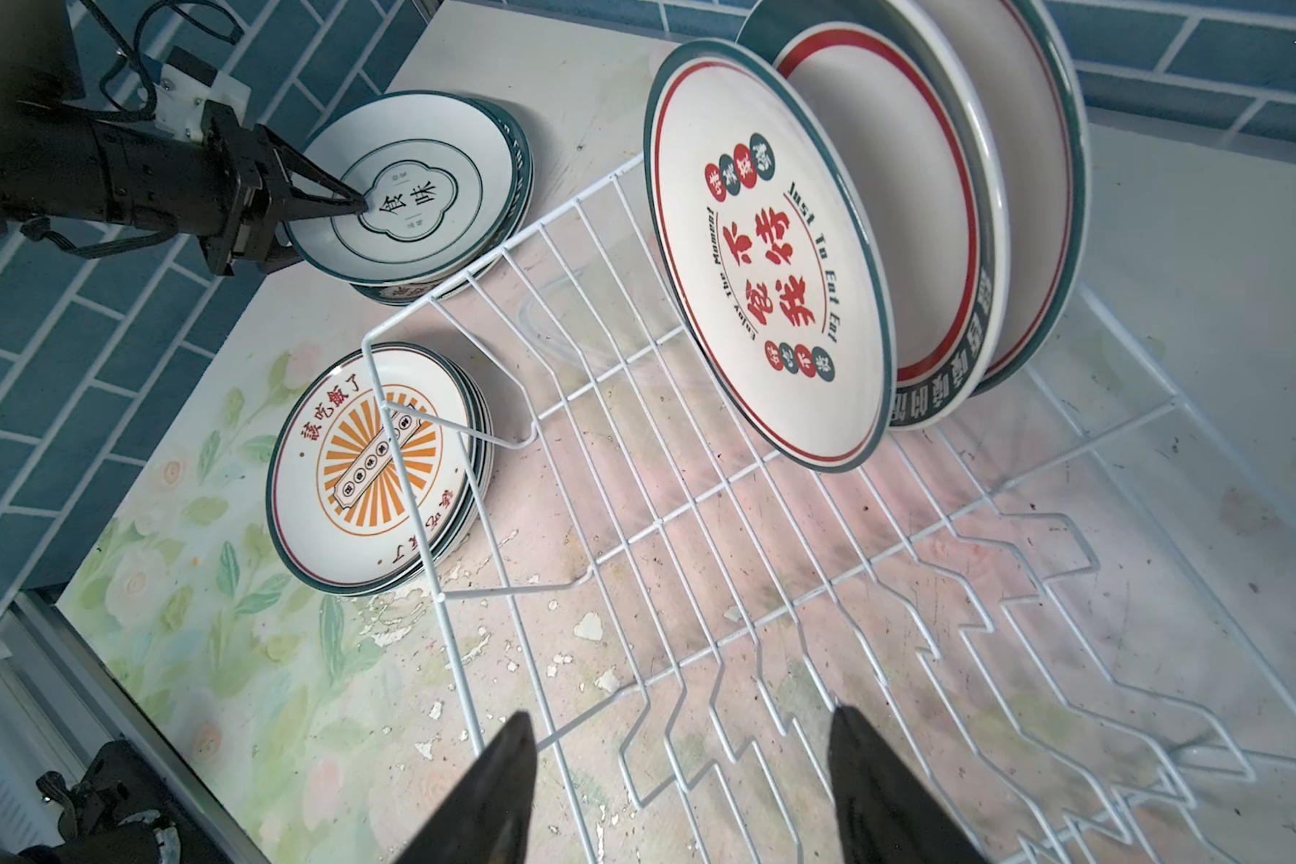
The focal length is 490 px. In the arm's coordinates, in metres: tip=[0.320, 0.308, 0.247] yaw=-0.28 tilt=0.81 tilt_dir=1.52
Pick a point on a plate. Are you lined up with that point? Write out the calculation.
Plate: pixel (778, 285)
Going straight down, the gripper lands at: (758, 659)
Gap right in the picture ≈ 0.029 m
Gap up in the picture ≈ 0.177 m
Picture right, in the arm's axes = (cos(yaw), sin(yaw)) = (cos(-0.28), sin(-0.28)) = (0.961, -0.276)
Picture up, in the arm's axes = (-sin(yaw), cos(yaw)) = (0.276, 0.961)
Move = gap right * picture right + gap up * picture up = 0.029 * (0.961, -0.276) + 0.177 * (0.276, 0.961) = (0.077, 0.162) m
New position = tip + move = (0.320, 0.308) + (0.077, 0.162) = (0.397, 0.470) m
Distance to move = sqrt(0.077^2 + 0.162^2) = 0.179 m
Lined up (within 0.02 m)? 0.179 >= 0.02, so no
